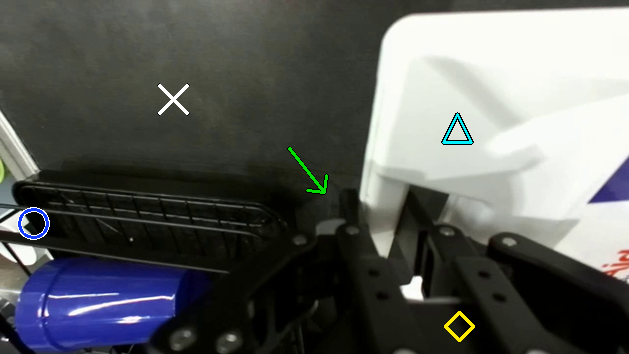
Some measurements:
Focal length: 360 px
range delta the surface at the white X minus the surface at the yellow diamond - 22.7 centimetres
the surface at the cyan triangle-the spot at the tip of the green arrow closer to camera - the surface at the cyan triangle
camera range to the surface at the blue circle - 37.0 centimetres
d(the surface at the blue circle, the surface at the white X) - 21.0 centimetres
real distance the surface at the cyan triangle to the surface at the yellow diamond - 6.0 centimetres
